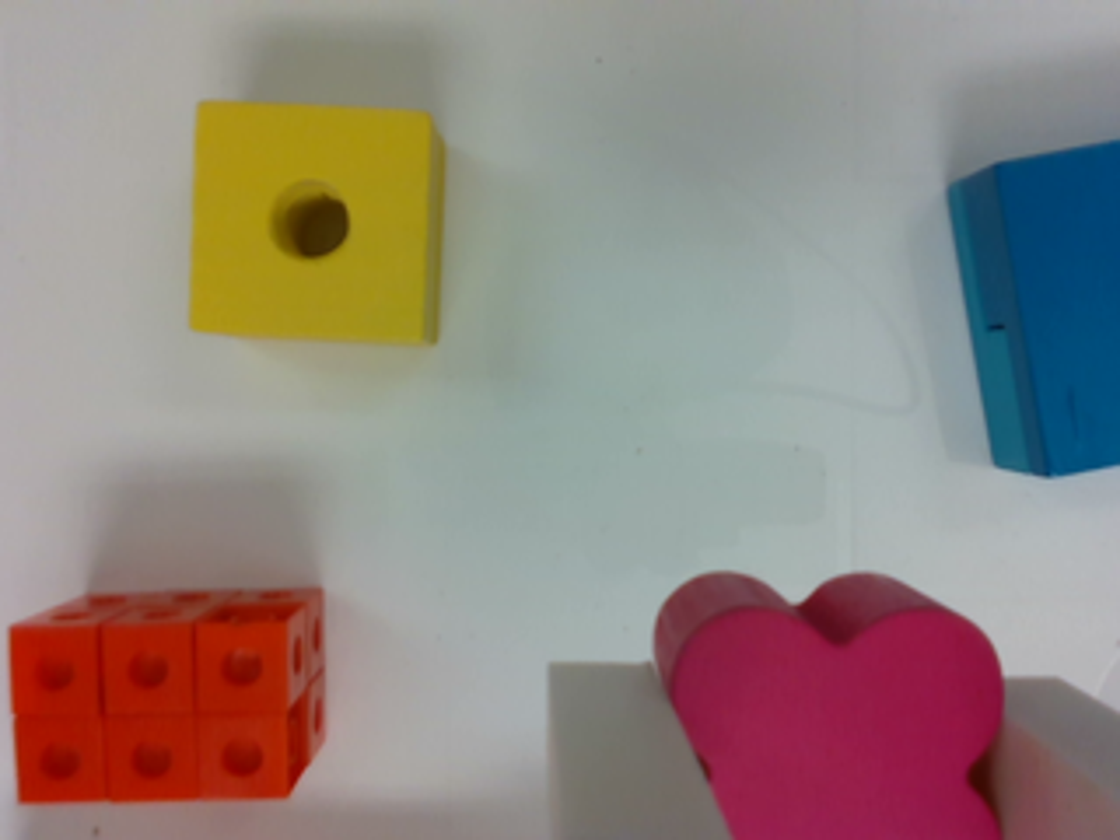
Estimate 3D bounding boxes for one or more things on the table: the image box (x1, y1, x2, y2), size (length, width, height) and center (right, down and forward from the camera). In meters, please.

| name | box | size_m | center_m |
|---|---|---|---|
| red cube block | [10, 595, 130, 714] | [0.021, 0.018, 0.037] | [-0.106, 0.050, 0.244] |
| red cube block | [102, 592, 231, 714] | [0.020, 0.019, 0.037] | [-0.086, 0.050, 0.245] |
| yellow block with hole | [189, 102, 444, 343] | [0.052, 0.049, 0.030] | [-0.053, -0.043, 0.245] |

